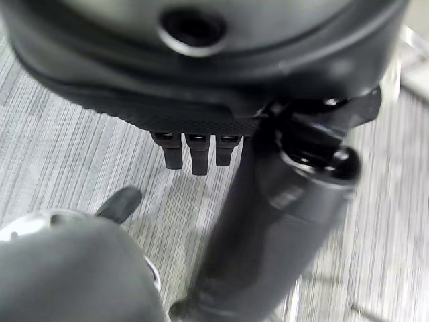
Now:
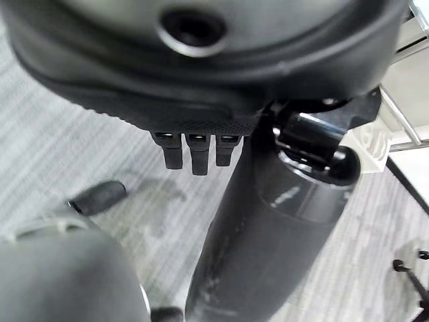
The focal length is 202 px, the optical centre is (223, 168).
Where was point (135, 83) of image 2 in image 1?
on the gripper
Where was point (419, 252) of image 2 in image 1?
out of view
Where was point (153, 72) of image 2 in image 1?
on the gripper
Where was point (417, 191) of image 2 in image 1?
out of view
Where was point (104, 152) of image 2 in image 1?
[111, 165]
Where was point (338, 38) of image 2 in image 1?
on the gripper
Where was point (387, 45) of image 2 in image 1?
on the gripper
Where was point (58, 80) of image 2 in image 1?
on the gripper
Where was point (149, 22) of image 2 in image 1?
on the gripper
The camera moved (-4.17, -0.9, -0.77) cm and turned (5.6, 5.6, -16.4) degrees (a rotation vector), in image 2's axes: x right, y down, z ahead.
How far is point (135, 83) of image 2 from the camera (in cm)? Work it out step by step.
Match in image 1: it moves with the camera, so can't triangulate
Estimated depth: about 5.5 cm
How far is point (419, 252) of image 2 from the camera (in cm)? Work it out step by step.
Match in image 1: out of view, so can't triangulate
Estimated depth: about 119.7 cm
